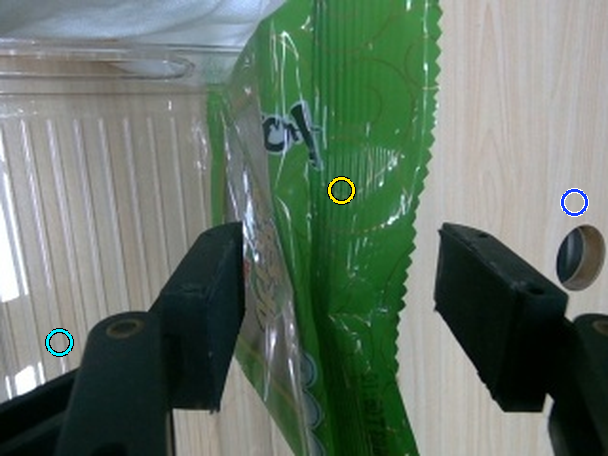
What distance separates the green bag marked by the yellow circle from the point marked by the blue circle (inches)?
About 11 inches.
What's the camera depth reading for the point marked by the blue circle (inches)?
About 11 inches.
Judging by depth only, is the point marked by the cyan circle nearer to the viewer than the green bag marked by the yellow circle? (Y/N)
N.
